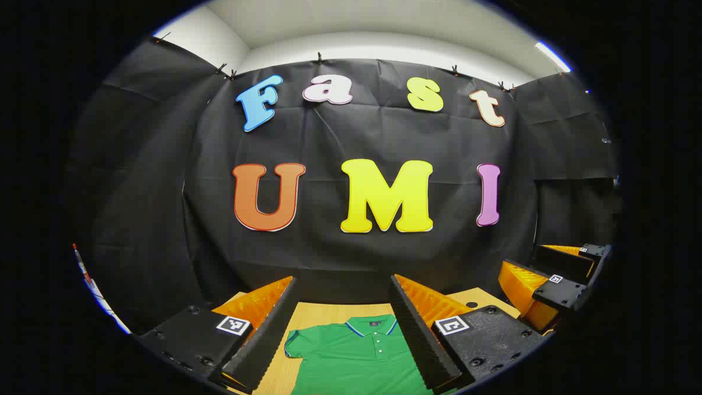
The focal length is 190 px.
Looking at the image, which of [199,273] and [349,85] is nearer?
[199,273]

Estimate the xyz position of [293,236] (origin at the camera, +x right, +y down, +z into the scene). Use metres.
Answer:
(-0.206, 0.158, 0.640)

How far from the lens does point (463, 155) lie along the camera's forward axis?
0.671 meters

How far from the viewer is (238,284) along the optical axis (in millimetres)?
611

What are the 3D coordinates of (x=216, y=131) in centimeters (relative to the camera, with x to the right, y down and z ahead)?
(-61.9, -35.7, 65.6)

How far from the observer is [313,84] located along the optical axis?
737 mm

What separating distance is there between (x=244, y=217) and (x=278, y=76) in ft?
2.704

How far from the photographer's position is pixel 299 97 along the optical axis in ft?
2.380

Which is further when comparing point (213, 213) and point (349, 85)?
point (349, 85)

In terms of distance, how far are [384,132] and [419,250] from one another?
1.751 ft

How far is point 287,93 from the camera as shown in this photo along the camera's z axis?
72.7 centimetres

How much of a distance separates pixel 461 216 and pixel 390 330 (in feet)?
1.737

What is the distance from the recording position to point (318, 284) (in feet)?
2.033

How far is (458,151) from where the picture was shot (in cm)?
67.7

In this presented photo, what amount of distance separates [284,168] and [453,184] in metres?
0.661

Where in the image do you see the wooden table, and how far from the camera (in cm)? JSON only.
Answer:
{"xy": [320, 312], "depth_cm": 52.9}

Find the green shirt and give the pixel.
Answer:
[355, 358]

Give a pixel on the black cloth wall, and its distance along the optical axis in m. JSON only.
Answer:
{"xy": [350, 252], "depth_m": 0.633}

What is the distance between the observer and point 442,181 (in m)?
0.667
